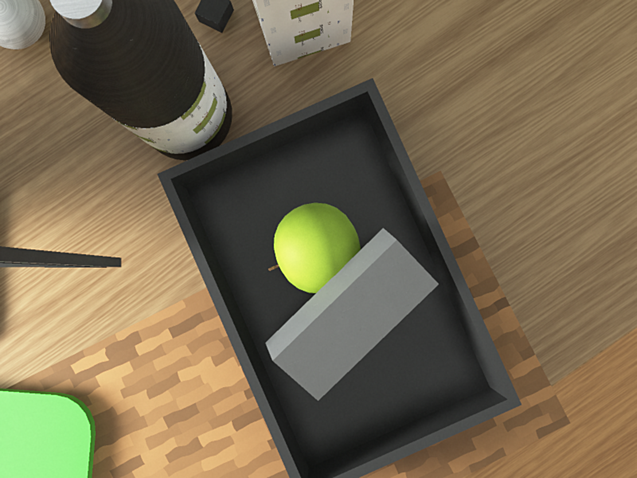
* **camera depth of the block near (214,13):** 702 mm
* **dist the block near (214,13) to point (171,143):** 148 mm
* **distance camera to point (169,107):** 533 mm
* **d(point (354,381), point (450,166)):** 219 mm
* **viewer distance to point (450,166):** 716 mm
